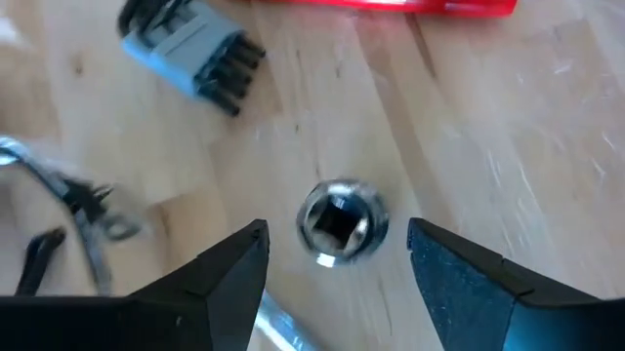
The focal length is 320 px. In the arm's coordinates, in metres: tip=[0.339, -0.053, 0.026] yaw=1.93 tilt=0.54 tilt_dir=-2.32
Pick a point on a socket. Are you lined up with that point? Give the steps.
Socket: pixel (340, 220)
Where the gripper would land: (343, 233)
Gap right in the image ≈ 0.004 m
Gap up in the image ≈ 0.005 m
Image right, in the arm's axes = (cos(yaw), sin(yaw)) = (cos(1.93), sin(1.93)) = (-0.352, 0.936)
Image up, in the arm's axes = (-sin(yaw), cos(yaw)) = (-0.936, -0.352)
Move = gap right × image right + gap up × image up = 0.004 × (-0.352, 0.936) + 0.005 × (-0.936, -0.352) = (-0.006, 0.002) m
Target = tip + move = (0.339, -0.053) + (-0.006, 0.002) = (0.333, -0.051) m
Length of the move = √((-0.006)² + 0.002²) = 0.006 m
Lined up (within 0.02 m)? 0.006 < 0.02, so yes
